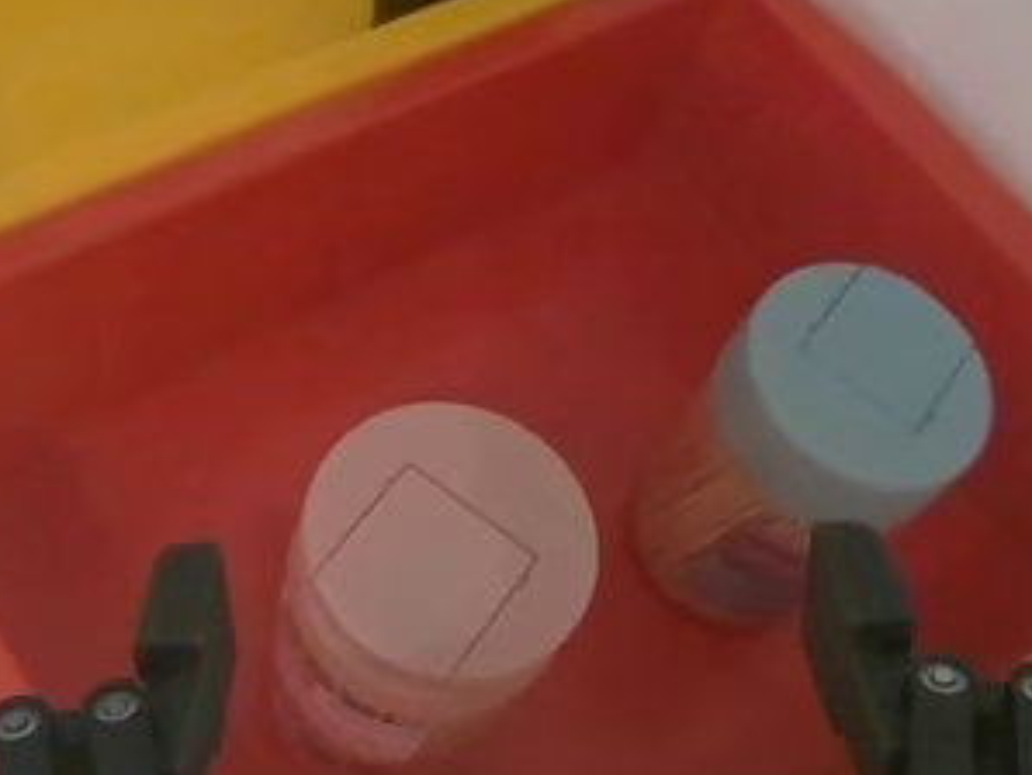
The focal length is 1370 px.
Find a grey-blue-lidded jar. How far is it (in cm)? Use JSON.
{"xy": [846, 375], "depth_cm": 25.2}
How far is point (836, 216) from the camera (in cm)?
33.2
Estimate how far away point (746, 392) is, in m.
0.251
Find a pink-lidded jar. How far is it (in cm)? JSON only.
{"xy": [431, 548], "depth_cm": 21.9}
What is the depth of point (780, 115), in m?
0.334
